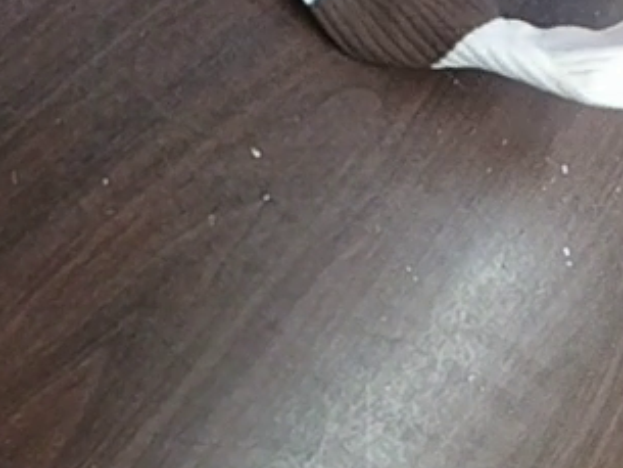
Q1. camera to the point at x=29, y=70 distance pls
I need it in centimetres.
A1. approx. 28.4 centimetres

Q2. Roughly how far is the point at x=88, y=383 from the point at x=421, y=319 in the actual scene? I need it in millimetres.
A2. approx. 162 millimetres

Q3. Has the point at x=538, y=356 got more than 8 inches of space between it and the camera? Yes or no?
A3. yes

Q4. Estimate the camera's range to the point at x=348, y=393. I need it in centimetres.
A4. approx. 31.3 centimetres

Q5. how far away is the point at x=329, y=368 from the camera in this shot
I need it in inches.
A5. approx. 12.3 inches

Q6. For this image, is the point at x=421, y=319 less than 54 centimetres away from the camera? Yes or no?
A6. yes

